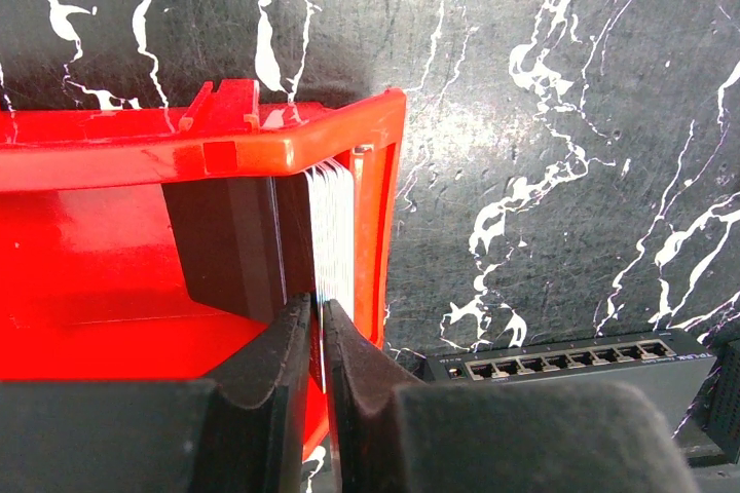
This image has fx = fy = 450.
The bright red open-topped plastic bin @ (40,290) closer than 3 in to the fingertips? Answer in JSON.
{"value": false}

